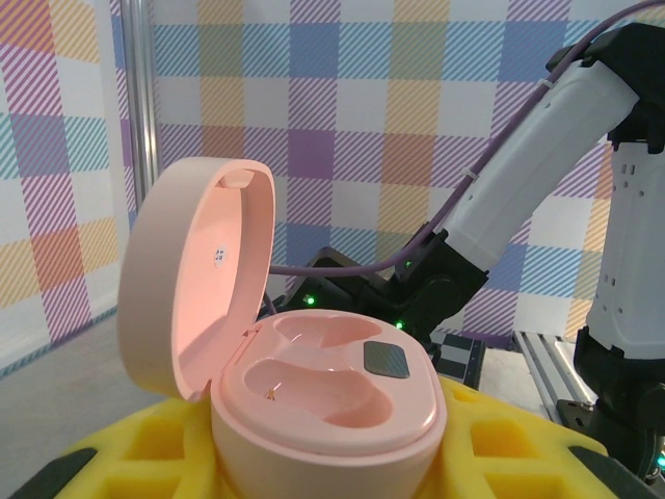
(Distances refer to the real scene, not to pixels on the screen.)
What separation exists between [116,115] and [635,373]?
85.2 centimetres

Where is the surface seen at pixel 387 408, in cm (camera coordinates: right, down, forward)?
(0.9, 2.4, 6.3)

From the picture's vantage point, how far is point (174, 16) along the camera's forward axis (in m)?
0.744

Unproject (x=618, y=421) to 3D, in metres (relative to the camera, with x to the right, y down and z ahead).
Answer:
(0.291, 0.170, 0.402)

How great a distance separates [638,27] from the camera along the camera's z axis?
0.921 feet

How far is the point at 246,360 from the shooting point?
74mm

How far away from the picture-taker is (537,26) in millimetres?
623

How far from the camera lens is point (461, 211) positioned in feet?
1.127

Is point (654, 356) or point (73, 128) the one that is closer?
point (654, 356)

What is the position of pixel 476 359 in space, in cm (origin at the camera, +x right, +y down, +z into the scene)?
(20.7, 15.0, 56.2)

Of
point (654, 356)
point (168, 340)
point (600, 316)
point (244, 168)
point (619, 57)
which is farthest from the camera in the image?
point (600, 316)

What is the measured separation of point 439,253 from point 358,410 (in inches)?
11.43

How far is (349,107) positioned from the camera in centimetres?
71.6

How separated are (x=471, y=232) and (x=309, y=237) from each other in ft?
1.572

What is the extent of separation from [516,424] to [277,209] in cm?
74.6

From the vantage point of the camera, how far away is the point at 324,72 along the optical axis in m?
0.710

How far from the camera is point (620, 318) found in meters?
0.371

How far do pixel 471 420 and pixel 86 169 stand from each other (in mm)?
780

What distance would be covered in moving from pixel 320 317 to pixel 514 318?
0.734 metres

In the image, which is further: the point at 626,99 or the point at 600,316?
the point at 600,316

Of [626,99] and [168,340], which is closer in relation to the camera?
[168,340]

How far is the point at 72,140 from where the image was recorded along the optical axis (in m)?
0.658

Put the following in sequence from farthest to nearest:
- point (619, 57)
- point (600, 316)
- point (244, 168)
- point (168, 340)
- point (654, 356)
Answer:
point (600, 316) → point (654, 356) → point (619, 57) → point (244, 168) → point (168, 340)
